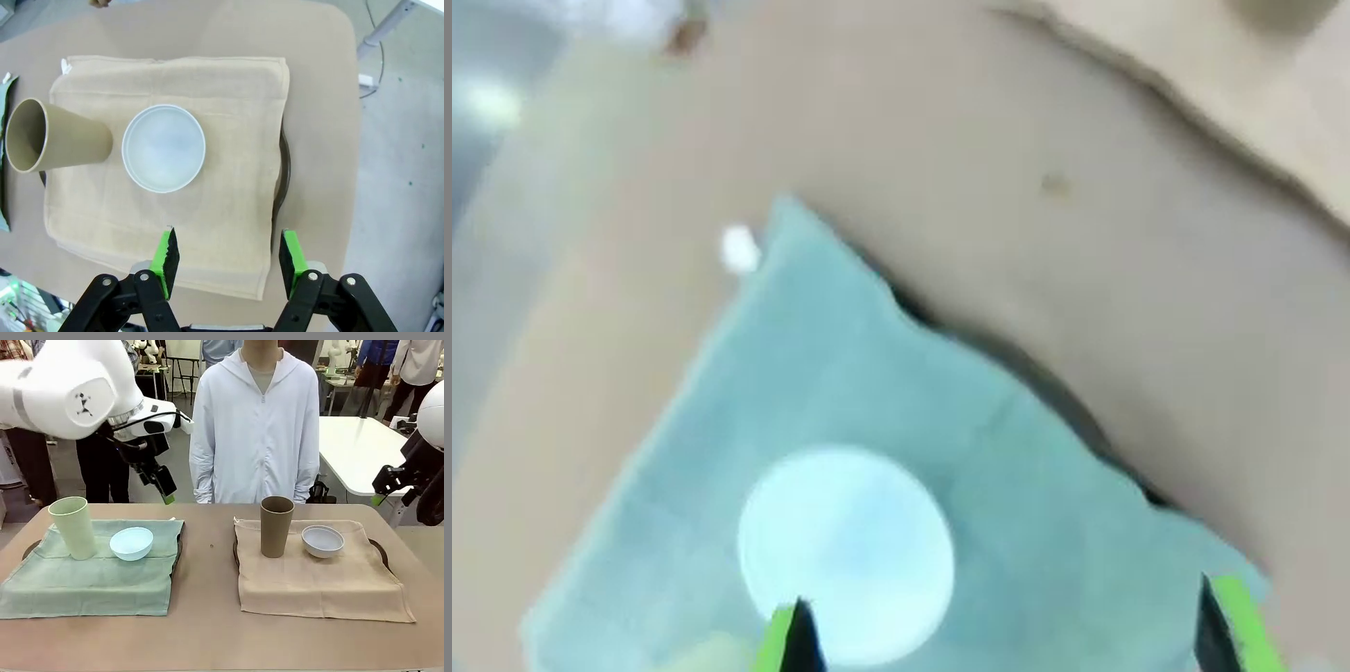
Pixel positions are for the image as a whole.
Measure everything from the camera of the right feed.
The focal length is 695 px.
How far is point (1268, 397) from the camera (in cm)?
35.5
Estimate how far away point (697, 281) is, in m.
0.388
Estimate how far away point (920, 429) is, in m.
0.374
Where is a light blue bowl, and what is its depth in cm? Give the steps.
Location: (844, 551)
Opposite edges: (755, 486), (942, 620)
Apparent size = sqrt((942 - 755)^2 + (620 - 486)^2) = 230 px
Real size ≈ 11.7 cm
Depth = focal length * real size / apparent size = 695 * 11.7 / 230 = 35.4 cm
